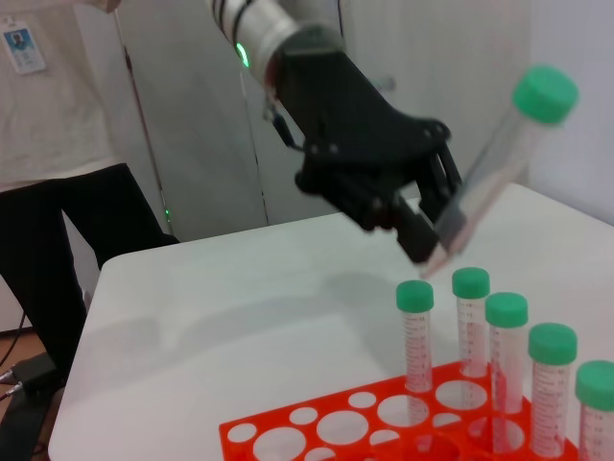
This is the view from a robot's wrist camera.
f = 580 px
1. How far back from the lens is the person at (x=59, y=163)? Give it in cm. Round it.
It's 139cm away.
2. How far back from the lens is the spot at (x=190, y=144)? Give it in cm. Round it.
It's 206cm away.
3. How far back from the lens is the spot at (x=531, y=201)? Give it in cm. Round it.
It's 83cm away.
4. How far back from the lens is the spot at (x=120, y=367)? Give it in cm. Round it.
It's 53cm away.
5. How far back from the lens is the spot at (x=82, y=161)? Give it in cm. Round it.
It's 141cm away.
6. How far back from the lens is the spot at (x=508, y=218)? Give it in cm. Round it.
It's 77cm away.
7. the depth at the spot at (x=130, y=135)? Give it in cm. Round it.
197cm.
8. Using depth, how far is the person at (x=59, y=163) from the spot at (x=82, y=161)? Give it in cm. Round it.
Somewhere around 5cm.
